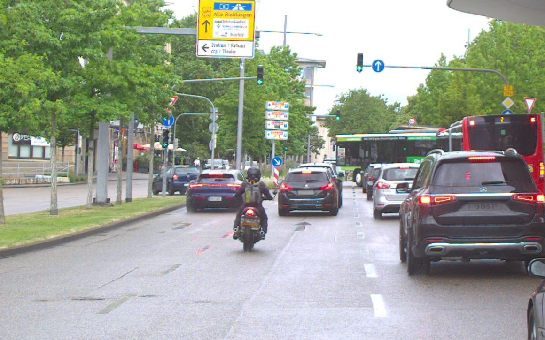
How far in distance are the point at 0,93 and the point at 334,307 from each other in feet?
50.8

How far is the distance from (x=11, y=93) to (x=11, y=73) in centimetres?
60

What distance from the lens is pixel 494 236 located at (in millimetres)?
22065

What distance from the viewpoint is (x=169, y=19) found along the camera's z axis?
55.8m

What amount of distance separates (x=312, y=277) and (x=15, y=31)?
57.4ft

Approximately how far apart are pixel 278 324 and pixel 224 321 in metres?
0.70

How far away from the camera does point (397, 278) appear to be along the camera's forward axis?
75.8 feet

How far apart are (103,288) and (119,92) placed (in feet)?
98.3

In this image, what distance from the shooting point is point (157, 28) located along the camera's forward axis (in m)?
53.2

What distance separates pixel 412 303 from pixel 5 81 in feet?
53.7

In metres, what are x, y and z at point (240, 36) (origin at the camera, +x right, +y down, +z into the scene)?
(-1.05, -4.35, 52.67)

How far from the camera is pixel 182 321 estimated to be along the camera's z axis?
17097 millimetres

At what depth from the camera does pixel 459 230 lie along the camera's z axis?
22.1 metres

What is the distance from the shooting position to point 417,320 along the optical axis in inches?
671

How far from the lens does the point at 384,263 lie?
2645 centimetres

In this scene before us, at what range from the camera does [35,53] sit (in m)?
38.7

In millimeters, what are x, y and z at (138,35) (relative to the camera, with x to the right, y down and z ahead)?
(-4178, -4186, 50300)

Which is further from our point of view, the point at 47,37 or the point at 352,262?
the point at 47,37

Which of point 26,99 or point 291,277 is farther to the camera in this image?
point 26,99

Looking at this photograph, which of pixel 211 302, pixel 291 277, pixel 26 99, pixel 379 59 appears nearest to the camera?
pixel 211 302

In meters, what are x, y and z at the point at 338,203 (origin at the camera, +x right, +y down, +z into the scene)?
(1.97, 0.98, 47.66)

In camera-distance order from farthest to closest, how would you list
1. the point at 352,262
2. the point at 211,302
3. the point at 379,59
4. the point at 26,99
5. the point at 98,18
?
the point at 379,59
the point at 98,18
the point at 26,99
the point at 352,262
the point at 211,302
